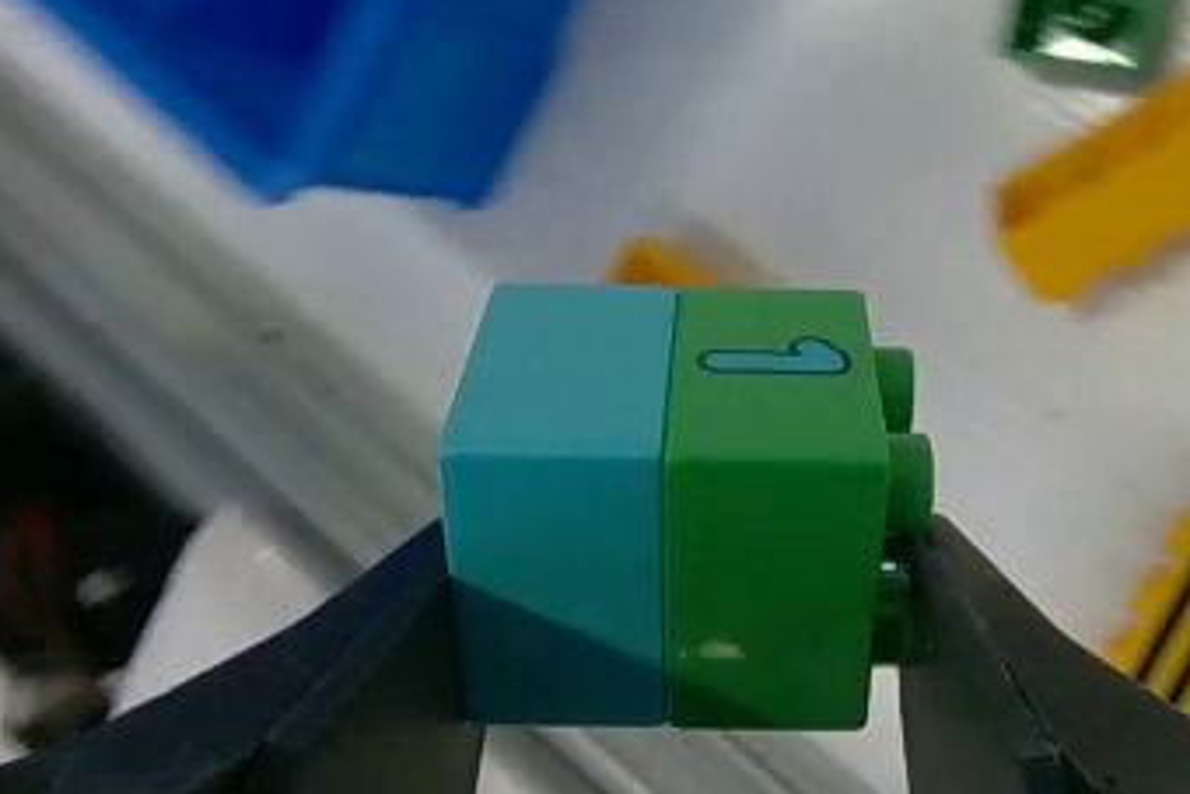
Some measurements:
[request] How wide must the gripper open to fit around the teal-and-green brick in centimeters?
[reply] 4.4
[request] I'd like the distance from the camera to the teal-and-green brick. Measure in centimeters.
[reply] 11.7
